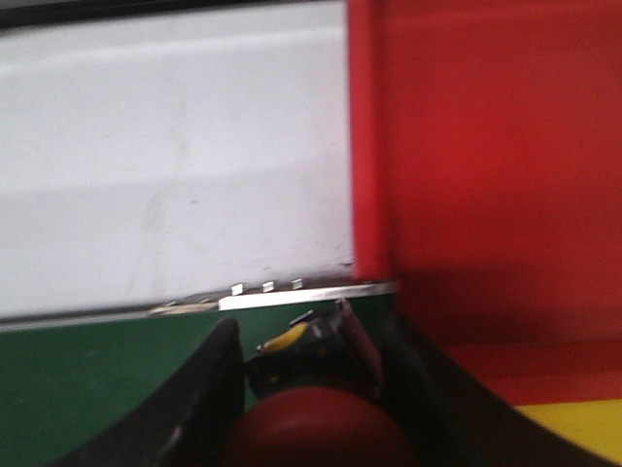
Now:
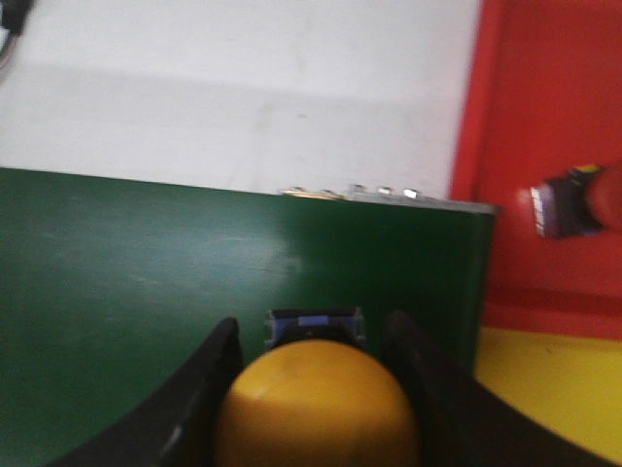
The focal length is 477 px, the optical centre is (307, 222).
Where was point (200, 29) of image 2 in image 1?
[72, 133]
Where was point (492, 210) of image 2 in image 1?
[387, 289]
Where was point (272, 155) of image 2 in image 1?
[170, 250]
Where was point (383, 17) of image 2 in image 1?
[259, 81]
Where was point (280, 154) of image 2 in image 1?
[178, 247]
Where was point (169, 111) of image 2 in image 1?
[54, 226]
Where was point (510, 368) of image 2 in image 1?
hidden
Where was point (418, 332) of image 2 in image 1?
on the gripper
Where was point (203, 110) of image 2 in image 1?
[89, 218]
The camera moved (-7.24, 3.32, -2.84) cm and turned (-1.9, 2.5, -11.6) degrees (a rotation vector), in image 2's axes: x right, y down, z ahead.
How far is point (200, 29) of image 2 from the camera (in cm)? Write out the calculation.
Same point in image 1: (72, 133)
Lens distortion: small
Corrected for the turn = (72, 133) rotated by (1.9, -2.5, 11.6) degrees = (69, 65)
Parallax in x = 69 − 200 = -131 px
Pixels from centre = 69 − 307 = -238 px
Depth = (focal length × move right − pixels from centre × move ahead) ÷ parallax = (477 × (-7.24) − (-238) × (-2.84)) ÷ (-131) = (-3453.48 − 675.92) ÷ (-131) = -4129.4 ÷ (-131) = 31.5 cm
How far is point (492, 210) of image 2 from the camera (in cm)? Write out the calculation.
Same point in image 1: (387, 289)
Lens distortion: small
Corrected for the turn = (387, 289) rotated by (1.9, -2.5, 11.6) degrees = (352, 285)
Parallax in x = 352 − 492 = -140 px
Pixels from centre = 352 − 307 = 45 px
Depth = (focal length × move right − pixels from centre × move ahead) ÷ parallax = (477 × (-7.24) − 45 × (-2.84)) ÷ (-140) = (-3453.48 − (-127.8)) ÷ (-140) = -3325.68 ÷ (-140) = 23.8 cm
